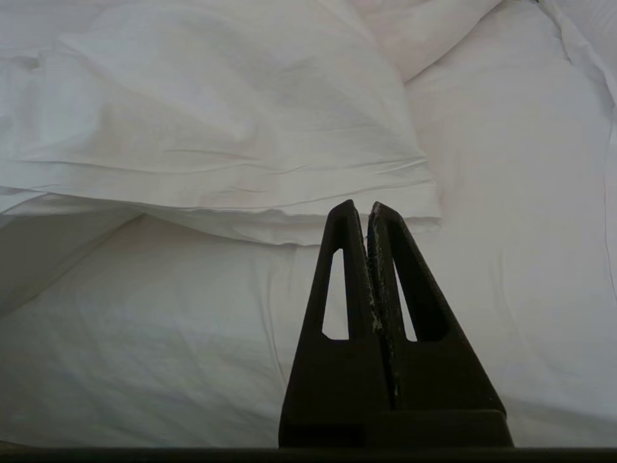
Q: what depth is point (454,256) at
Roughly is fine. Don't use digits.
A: Thirty-four centimetres.
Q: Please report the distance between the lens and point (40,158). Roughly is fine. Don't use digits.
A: Twenty-five centimetres.
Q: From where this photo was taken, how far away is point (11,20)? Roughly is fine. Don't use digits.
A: Sixty-eight centimetres.
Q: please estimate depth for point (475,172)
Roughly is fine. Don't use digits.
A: Forty-two centimetres.
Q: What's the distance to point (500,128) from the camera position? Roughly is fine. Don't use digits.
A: Forty-seven centimetres.
